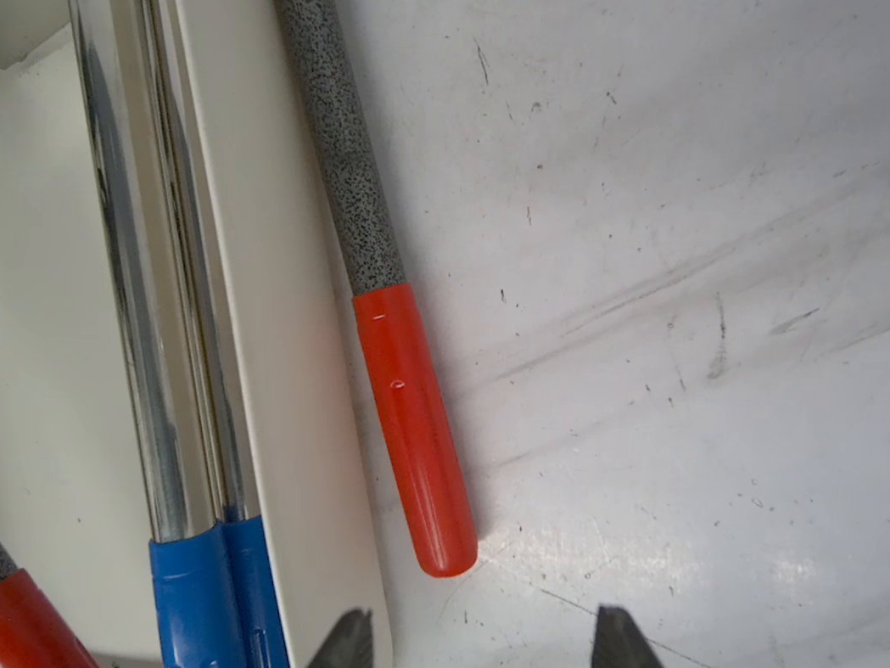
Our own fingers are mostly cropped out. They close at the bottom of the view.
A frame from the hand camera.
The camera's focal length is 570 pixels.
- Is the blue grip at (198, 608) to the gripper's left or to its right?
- left
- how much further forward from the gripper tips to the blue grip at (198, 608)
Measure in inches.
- 3.1 in
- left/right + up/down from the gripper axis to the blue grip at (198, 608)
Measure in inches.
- left: 4.2 in, then down: 3.6 in
